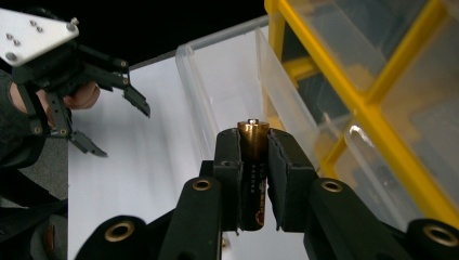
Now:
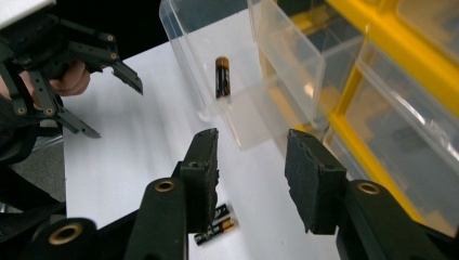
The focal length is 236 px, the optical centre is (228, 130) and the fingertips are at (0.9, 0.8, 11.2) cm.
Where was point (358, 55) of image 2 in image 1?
[346, 129]
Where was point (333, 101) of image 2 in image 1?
[324, 153]
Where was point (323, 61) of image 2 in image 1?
[318, 131]
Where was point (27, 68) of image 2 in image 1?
[45, 90]
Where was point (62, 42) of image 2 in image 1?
[79, 67]
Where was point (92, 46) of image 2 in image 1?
[106, 70]
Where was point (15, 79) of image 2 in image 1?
[33, 99]
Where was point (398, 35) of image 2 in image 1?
[379, 127]
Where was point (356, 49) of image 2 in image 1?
[345, 124]
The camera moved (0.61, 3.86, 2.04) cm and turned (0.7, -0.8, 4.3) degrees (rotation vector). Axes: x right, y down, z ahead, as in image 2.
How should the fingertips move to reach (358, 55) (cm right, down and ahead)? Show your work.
In image 1: (346, 129)
Lens distortion: small
Without the rotation = (346, 129) rotated by (-0.7, 0.8, -4.3) degrees = (350, 123)
Shift in y = 123 - 55 = 68 px
Pixels from centre = 123 - 130 = -7 px
Depth = (focal length * move down - pixels from centre * move ahead) / shift = (236 * 3.86 - (-7) * 2.04) / 68 = (910.96 - (-14.28)) / 68 = 925.24 / 68 = 13.6 cm
Right of the camera = (x - centre x) * depth / focal length = (358 - 228) * 13.6 / 236 = 7.5 cm
Down from the camera = (y - centre y) * depth / focal length = (55 - 130) * 13.6 / 236 = -4.3 cm
Offset = (right, down, depth) - fingertips = (7.5, -4.3, 13.6) - (0.9, 0.8, 11.2) = (6.6, -5.1, 2.4) cm
If I closed now, would that point be between the fingertips? no
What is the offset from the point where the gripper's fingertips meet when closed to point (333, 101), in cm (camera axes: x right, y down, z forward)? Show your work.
In image 1: (324, 153)
Lens distortion: small
Without the rotation = (324, 153) rotated by (-0.7, 0.8, -4.3) degrees = (330, 149)
Shift in y = 149 - 101 = 48 px
Pixels from centre = 149 - 130 = 19 px
Depth = (focal length * move down - pixels from centre * move ahead) / shift = (236 * 3.86 - 19 * 2.04) / 48 = (910.96 - 38.76) / 48 = 872.2 / 48 = 18.2 cm
Right of the camera = (x - centre x) * depth / focal length = (333 - 228) * 18.2 / 236 = 8.1 cm
Down from the camera = (y - centre y) * depth / focal length = (101 - 130) * 18.2 / 236 = -2.2 cm
Offset = (right, down, depth) - fingertips = (8.1, -2.2, 18.2) - (0.9, 0.8, 11.2) = (7.2, -3.0, 7.0) cm
If I closed now, would that point be between the fingertips? no
